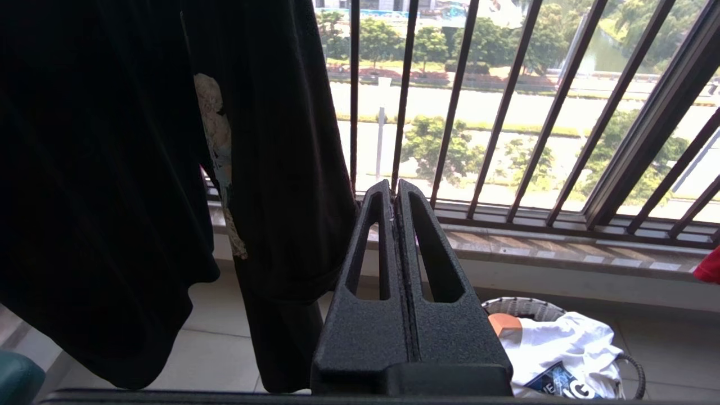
> Checking: how far is the point at <420, 178> from my camera right now?
~1.26m.
